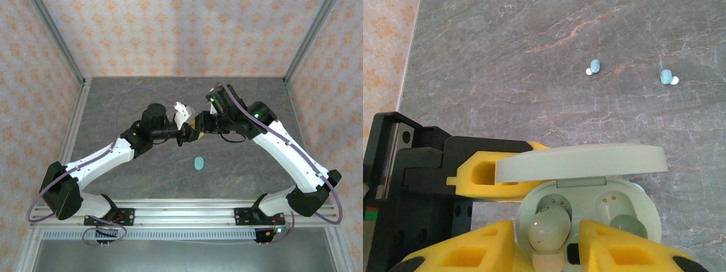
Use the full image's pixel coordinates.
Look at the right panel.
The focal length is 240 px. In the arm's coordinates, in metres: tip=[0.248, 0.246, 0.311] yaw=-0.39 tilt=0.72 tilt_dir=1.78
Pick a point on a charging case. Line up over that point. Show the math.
Charging case: at (582, 164)
Where the gripper would land: (547, 230)
Error right in the picture: about 0.022 m
Error up in the picture: about 0.026 m
Picture right, in the arm's axes = (cos(yaw), sin(yaw)) = (cos(-0.39), sin(-0.39)) = (0.925, -0.380)
Picture up, in the arm's axes = (-sin(yaw), cos(yaw)) = (0.380, 0.925)
Move = error right * picture right + error up * picture up = 0.022 * (0.925, -0.380) + 0.026 * (0.380, 0.925) = (0.030, 0.016) m
New position = tip + move = (0.248, 0.246) + (0.030, 0.016) = (0.278, 0.262) m
Length of the move = sqrt(0.030^2 + 0.016^2) = 0.034 m
Lined up before moving (within 0.02 m)? 0.034 >= 0.02, so no
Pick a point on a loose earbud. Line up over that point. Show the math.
Loose earbud: at (595, 65)
Where the gripper would land: (547, 230)
Error right in the picture: about -0.048 m, after correcting for the viewing angle (in raw pixels, the point is right of the landing spot)
Error up in the picture: about 0.198 m
Picture right, in the arm's axes = (cos(yaw), sin(yaw)) = (cos(-0.39), sin(-0.39)) = (0.925, -0.380)
Picture up, in the arm's axes = (-sin(yaw), cos(yaw)) = (0.380, 0.925)
Move = error right * picture right + error up * picture up = -0.048 * (0.925, -0.380) + 0.198 * (0.380, 0.925) = (0.031, 0.201) m
New position = tip + move = (0.248, 0.246) + (0.031, 0.201) = (0.279, 0.447) m
Length of the move = sqrt(0.031^2 + 0.201^2) = 0.203 m
Lined up before moving (within 0.02 m)? 0.203 >= 0.02, so no
